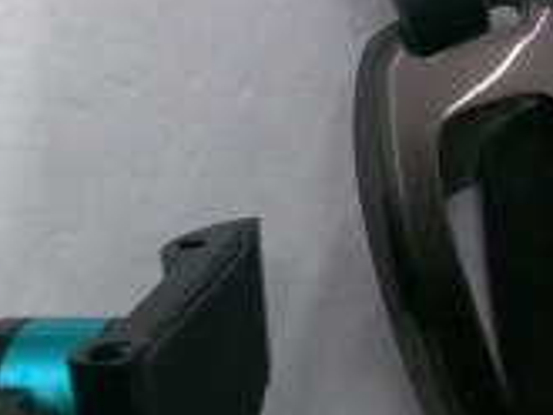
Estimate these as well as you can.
Would you say the surface at (423,296) is behind the surface at (135,25), depth-wise, from the camera's view? Answer yes or no.

No

Where along the depth axis is the surface at (303,302), counting from the camera?

11.2 cm

How far apart, point to point, are the surface at (135,25) and the surface at (303,302)?

4.8 cm

Taking depth into account, what's the distance between the surface at (423,296) and the surface at (58,68)?

6.6 cm

The surface at (259,296) is how far from the camera?

10.6 cm

